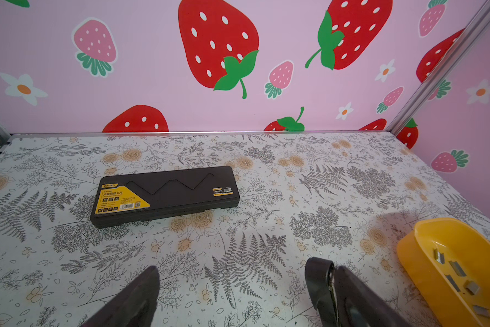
- For the black tool case seen at (x=169, y=194), the stationary target, which direction must the yellow tray seen at (x=405, y=248) be moved horizontally in the image?
- left
- Judging by the image, which way, down or up, should the black tool case seen at (x=169, y=194) go to reach the yellow tray seen at (x=405, y=248)?
- down
